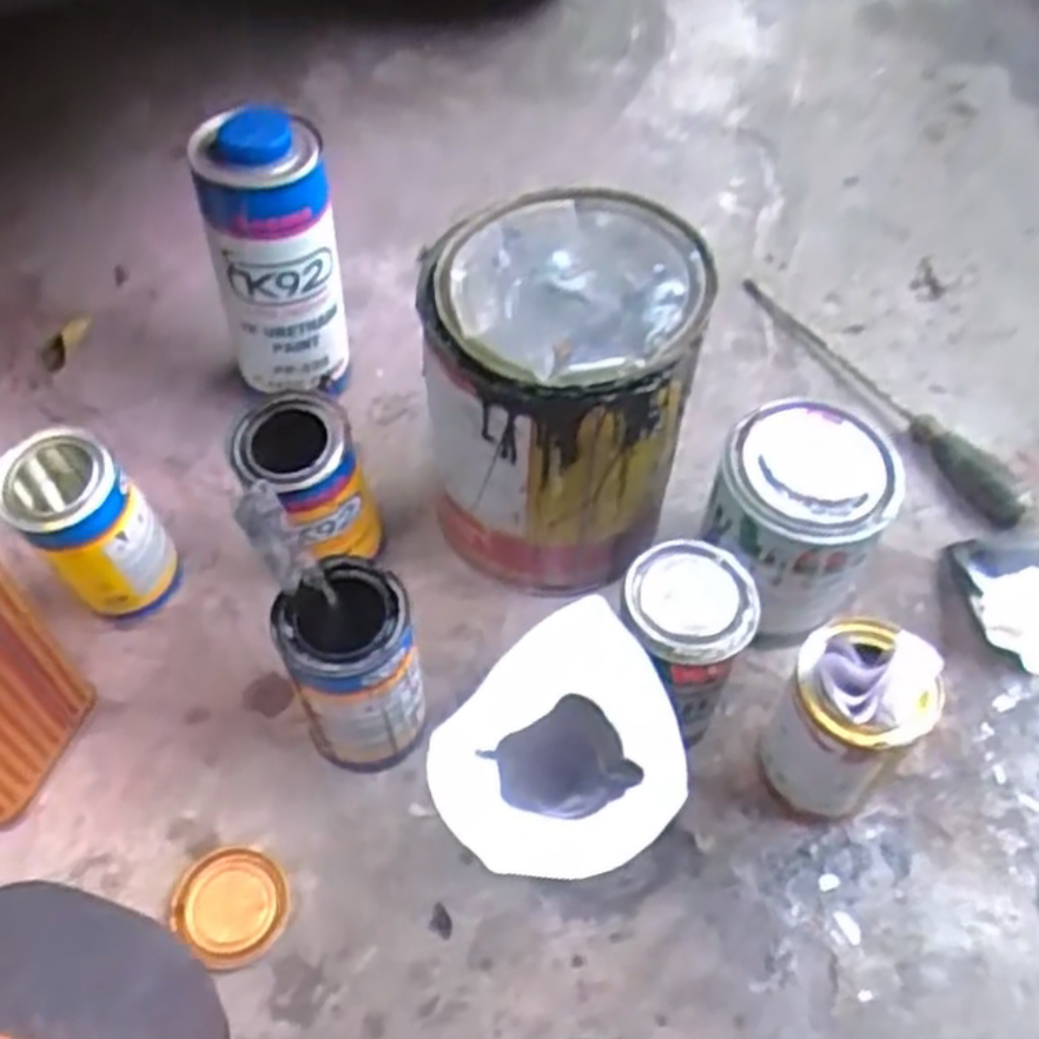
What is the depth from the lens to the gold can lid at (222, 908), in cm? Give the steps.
Edge pixels: (229, 846), (229, 969)
True span across the line of sight ≈ 6.9 cm
Span in pixels = 969 - 846 = 123 px
Focal length ≈ 1020 px
Depth = focal length · true span / span in pixels = 1020 · 6.9 / 123 = 57.2 cm
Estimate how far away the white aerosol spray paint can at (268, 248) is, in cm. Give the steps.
Edge pixels: (248, 105), (291, 390)
True span across the line of sight ≈ 19.7 cm
Span in pixels = √((291 - 248)² + (390 - 105)²) = 288 px
Depth = focal length · true span / span in pixels = 1020 · 19.7 / 288 = 69.8 cm
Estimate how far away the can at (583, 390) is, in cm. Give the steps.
Edge pixels: (566, 189), (566, 593)
True span across the line of sight ≈ 24.9 cm
Span in pixels = 593 - 189 = 404 px
Depth = focal length · true span / span in pixels = 1020 · 24.9 / 404 = 62.9 cm
